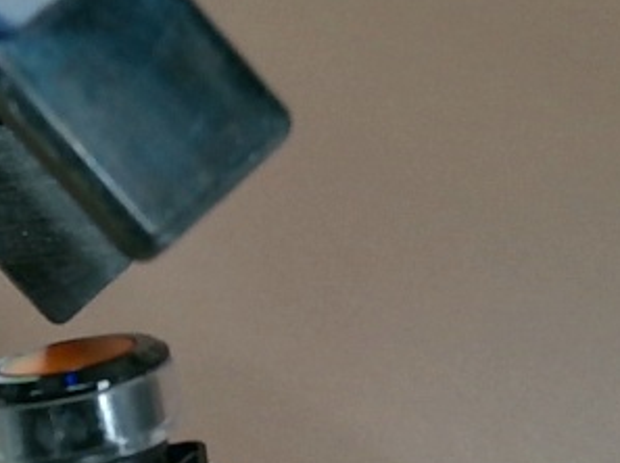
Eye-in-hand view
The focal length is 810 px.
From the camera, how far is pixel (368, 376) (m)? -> Approx. 0.499 meters.
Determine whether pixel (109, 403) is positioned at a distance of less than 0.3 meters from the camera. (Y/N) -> Y.
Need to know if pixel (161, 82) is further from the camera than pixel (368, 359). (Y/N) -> N.
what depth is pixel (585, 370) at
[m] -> Approx. 0.494 meters.
